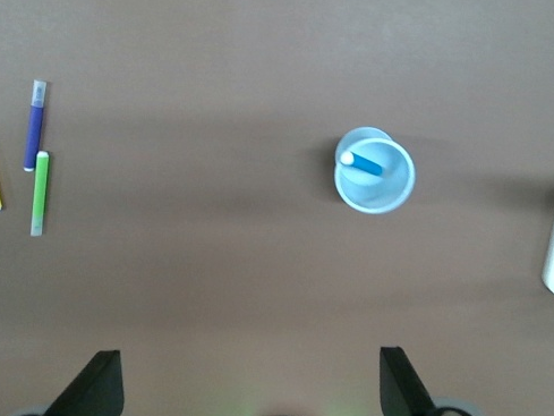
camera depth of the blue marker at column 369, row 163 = 586 mm
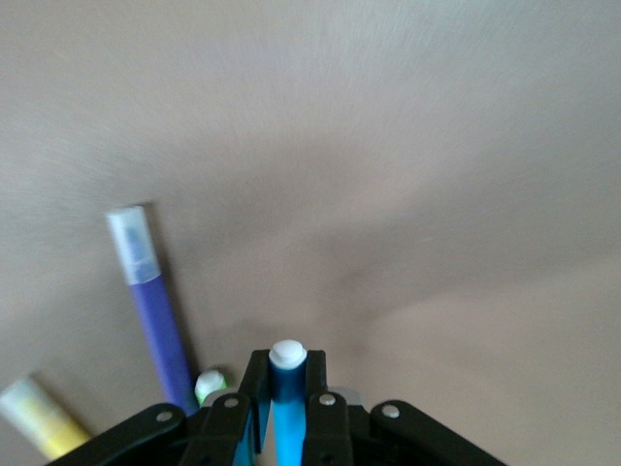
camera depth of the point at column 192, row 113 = 167 mm
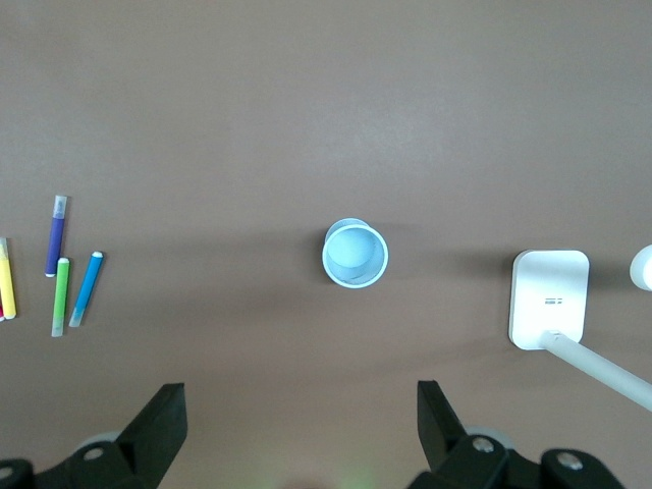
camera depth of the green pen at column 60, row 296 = 627 mm
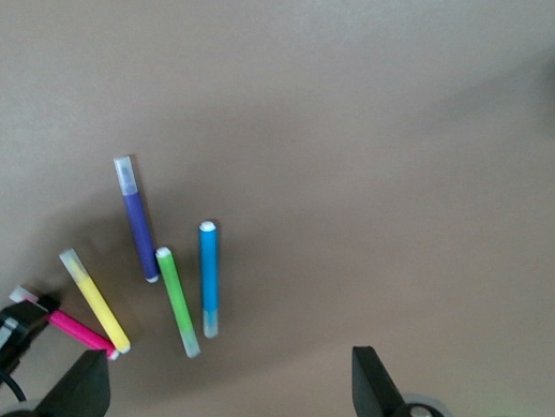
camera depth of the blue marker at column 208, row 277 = 420 mm
